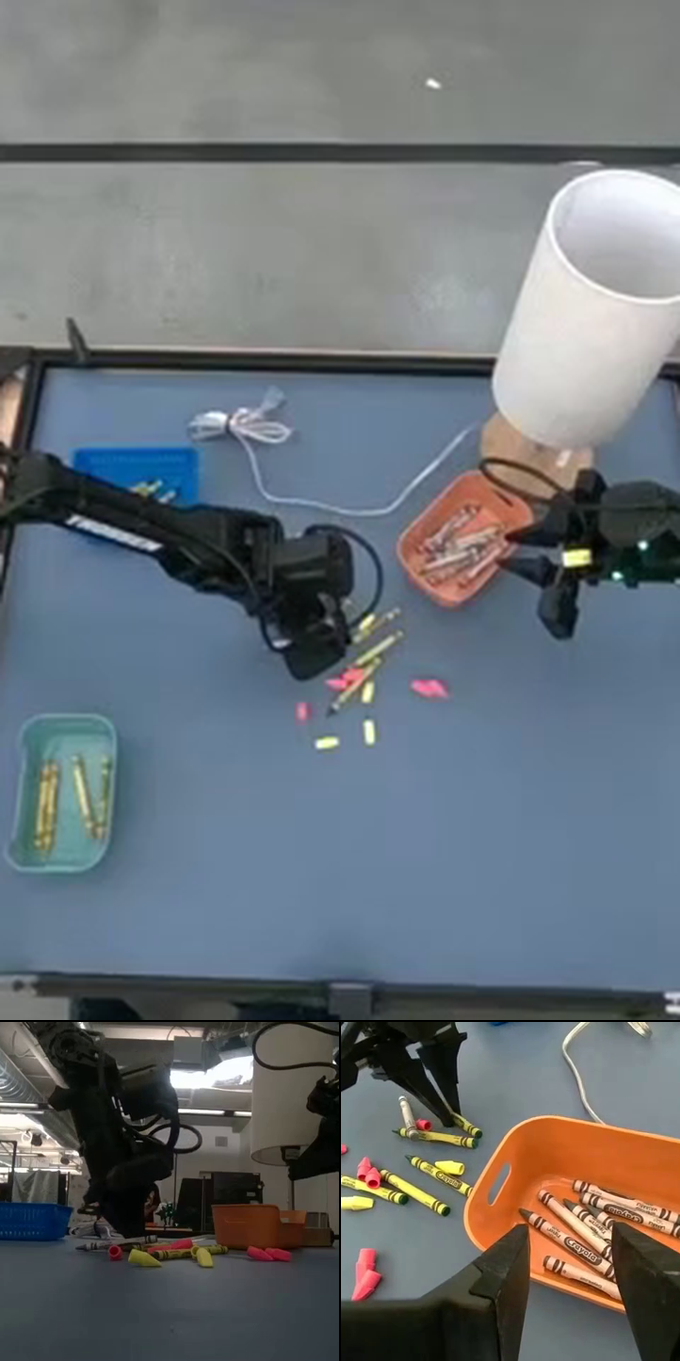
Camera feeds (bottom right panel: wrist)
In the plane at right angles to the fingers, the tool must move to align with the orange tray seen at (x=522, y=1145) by 2.5 centimeters left and 1.1 centimeters up.
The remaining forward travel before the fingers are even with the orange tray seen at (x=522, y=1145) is 11.8 centimeters.
